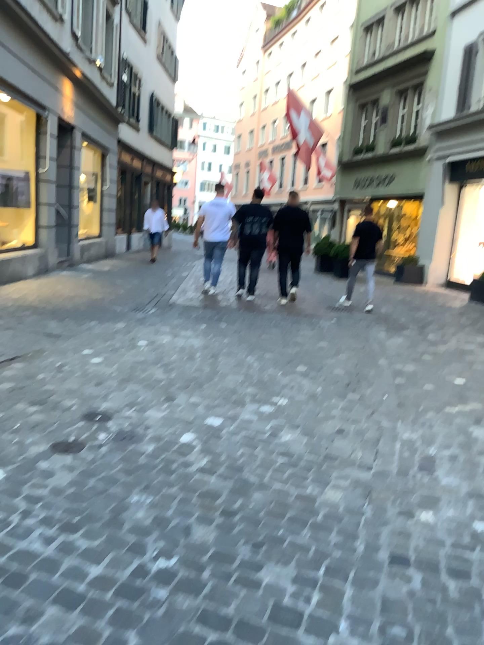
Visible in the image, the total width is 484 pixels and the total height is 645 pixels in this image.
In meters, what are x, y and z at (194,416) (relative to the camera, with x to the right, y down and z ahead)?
(-0.29, 0.63, 3.38)

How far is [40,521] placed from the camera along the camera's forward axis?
2080 millimetres

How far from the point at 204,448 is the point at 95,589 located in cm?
121

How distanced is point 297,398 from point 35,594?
2511 mm

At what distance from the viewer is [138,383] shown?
3.92 meters

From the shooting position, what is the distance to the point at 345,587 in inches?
73.6

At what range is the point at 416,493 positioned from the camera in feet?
8.55

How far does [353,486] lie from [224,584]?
3.36 ft

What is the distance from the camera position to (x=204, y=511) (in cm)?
228

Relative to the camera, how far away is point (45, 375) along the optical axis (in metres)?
3.92

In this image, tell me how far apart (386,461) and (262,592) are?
4.51ft

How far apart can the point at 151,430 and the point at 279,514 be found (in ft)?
3.36

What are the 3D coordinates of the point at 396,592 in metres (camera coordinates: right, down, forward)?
(0.54, 0.96, 1.87)

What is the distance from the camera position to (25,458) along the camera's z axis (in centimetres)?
258

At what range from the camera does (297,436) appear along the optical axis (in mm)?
3221

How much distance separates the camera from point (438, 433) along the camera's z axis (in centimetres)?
342

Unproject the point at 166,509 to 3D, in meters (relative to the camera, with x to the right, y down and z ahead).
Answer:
(-0.31, 0.81, 2.26)
